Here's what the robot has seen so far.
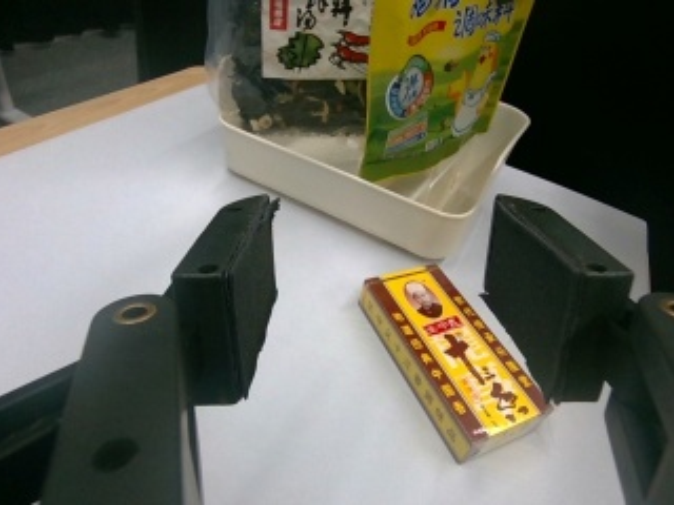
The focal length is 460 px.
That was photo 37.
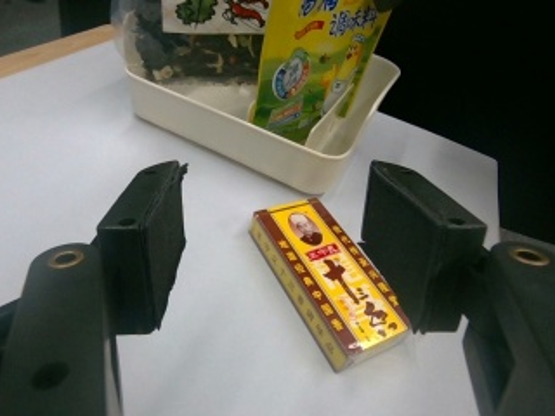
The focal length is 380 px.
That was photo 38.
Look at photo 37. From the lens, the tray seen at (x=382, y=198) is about 0.334 meters away.
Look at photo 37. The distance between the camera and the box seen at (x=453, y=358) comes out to 0.260 meters.
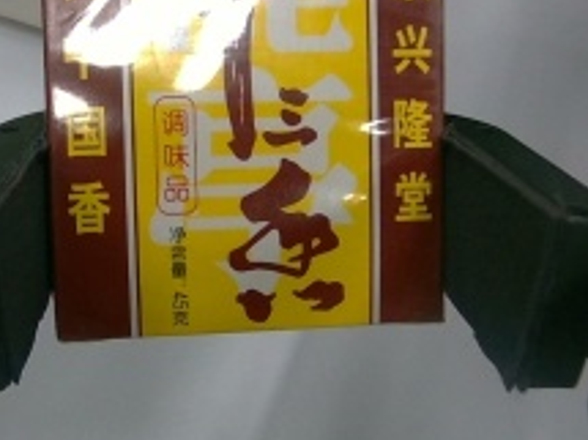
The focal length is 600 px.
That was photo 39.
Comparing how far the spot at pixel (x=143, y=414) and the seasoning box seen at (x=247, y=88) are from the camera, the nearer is the seasoning box seen at (x=247, y=88).
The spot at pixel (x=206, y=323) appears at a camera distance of 0.080 meters.
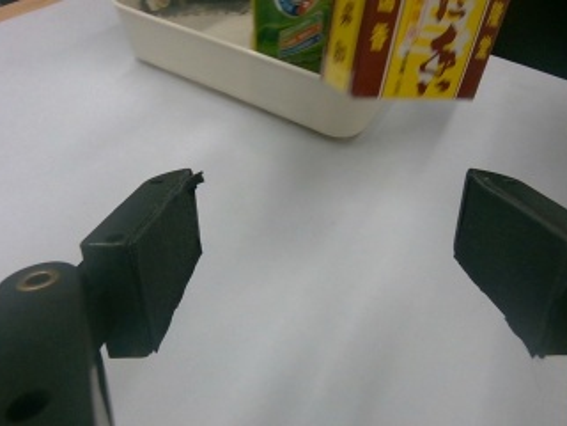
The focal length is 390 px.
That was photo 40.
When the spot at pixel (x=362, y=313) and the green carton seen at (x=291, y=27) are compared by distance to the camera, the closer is the spot at pixel (x=362, y=313).
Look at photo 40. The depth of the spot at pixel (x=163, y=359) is 0.175 meters.
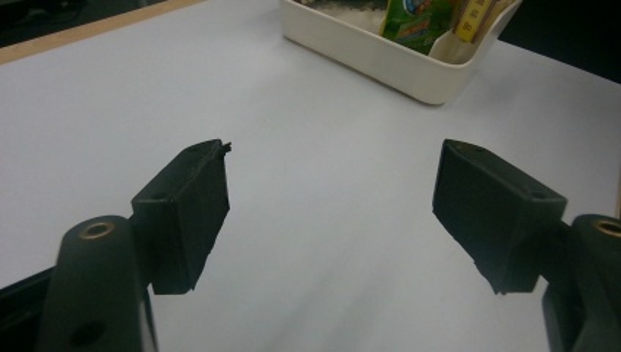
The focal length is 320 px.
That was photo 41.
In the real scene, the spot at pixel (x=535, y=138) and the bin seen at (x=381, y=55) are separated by 0.170 meters, point to point.
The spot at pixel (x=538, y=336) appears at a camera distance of 0.182 meters.
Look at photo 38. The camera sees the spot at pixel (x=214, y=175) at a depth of 0.335 meters.
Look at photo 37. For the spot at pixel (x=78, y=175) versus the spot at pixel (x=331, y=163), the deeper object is the spot at pixel (x=331, y=163).
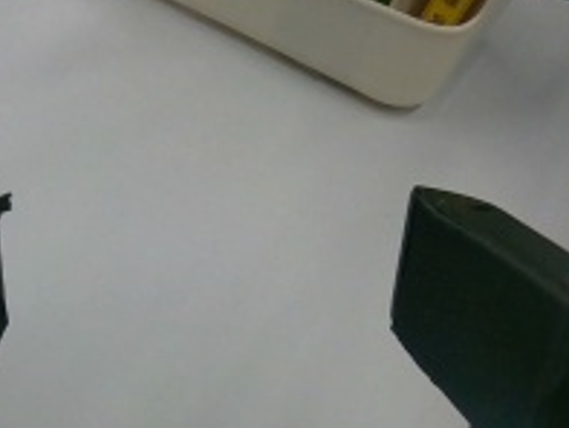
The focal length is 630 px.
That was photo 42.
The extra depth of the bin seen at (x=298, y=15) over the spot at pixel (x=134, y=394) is 0.136 meters.
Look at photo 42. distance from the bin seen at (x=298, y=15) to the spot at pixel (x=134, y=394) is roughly 0.212 meters
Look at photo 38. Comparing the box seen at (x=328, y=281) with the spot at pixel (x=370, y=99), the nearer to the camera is the box seen at (x=328, y=281).
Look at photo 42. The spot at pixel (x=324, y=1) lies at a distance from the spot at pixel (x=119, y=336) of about 0.193 meters.
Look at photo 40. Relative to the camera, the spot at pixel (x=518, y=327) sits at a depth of 0.083 meters.
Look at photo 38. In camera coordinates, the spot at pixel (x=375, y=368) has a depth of 0.239 meters.
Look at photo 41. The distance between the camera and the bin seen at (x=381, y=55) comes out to 0.312 meters.
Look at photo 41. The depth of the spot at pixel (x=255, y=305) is 0.178 meters.
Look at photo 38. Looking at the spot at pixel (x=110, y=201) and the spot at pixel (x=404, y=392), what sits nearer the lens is the spot at pixel (x=404, y=392).
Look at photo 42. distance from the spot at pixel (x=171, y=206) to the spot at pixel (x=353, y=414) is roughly 0.106 meters
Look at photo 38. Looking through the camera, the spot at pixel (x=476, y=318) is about 0.079 meters away.
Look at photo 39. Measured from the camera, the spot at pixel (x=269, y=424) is 0.169 meters away.
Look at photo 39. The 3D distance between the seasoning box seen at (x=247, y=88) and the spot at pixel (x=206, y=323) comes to 0.033 meters.
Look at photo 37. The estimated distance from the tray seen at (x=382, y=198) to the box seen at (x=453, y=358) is 0.129 meters.
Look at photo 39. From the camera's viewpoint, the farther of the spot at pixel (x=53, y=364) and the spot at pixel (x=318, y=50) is the spot at pixel (x=53, y=364).
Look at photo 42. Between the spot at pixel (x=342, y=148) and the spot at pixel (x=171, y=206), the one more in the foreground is the spot at pixel (x=171, y=206).
